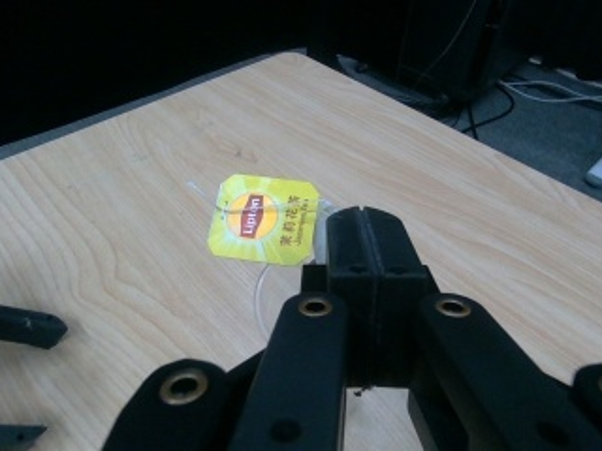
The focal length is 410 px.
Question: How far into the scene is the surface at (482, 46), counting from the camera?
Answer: 1.393 metres

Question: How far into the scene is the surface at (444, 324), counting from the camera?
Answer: 0.067 metres

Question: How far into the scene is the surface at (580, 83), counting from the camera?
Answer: 1.731 metres

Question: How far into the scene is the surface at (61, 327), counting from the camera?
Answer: 0.254 metres

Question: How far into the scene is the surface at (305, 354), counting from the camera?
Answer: 0.060 metres

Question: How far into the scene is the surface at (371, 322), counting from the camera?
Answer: 0.081 metres

